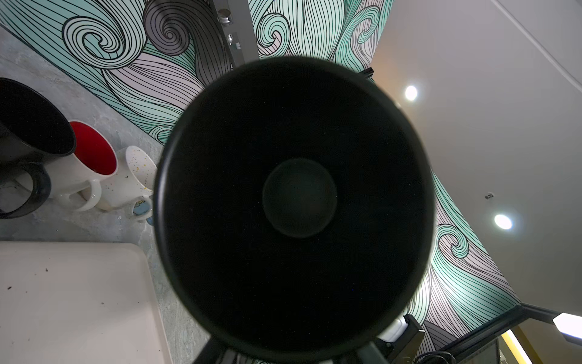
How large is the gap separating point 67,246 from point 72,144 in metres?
0.132

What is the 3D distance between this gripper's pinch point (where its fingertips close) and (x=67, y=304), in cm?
33.4

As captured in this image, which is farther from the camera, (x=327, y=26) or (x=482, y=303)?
(x=482, y=303)

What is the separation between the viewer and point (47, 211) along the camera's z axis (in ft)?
0.934

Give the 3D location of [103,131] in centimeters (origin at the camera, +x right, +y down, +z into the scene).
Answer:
(-41.8, -11.9, 46.4)

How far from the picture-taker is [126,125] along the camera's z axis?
1.854ft

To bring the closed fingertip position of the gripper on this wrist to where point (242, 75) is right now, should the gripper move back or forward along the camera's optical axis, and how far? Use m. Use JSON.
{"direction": "back", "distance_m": 0.022}

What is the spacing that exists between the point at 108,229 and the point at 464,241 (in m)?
1.088

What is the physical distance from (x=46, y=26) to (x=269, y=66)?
0.603 metres

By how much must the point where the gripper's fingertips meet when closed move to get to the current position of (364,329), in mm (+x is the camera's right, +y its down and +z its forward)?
(24, -11, -32)

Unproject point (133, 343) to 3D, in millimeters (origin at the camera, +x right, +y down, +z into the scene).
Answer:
(-240, 227, 317)

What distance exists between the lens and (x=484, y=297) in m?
0.728

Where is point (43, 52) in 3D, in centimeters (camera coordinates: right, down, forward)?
(-49.1, -25.5, 41.3)

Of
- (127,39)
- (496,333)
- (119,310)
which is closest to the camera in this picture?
(119,310)

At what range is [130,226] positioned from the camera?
42.1 cm

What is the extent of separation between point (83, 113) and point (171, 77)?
0.239 metres

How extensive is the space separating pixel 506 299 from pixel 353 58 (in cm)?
100.6

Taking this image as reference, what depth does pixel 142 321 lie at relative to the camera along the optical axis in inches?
13.85

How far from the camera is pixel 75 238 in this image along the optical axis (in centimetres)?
30.6

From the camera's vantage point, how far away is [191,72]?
0.603m

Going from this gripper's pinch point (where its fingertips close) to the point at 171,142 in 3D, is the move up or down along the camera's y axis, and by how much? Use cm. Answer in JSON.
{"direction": "up", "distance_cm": 6.6}

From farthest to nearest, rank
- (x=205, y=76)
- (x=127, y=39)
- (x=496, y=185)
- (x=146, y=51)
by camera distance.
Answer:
(x=496, y=185) → (x=205, y=76) → (x=146, y=51) → (x=127, y=39)

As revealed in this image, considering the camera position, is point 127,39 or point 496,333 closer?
point 127,39

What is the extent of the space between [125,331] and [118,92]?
54.7 cm

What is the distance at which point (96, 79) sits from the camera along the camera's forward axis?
1.646ft

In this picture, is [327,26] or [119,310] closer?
[119,310]

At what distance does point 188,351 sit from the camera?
426mm
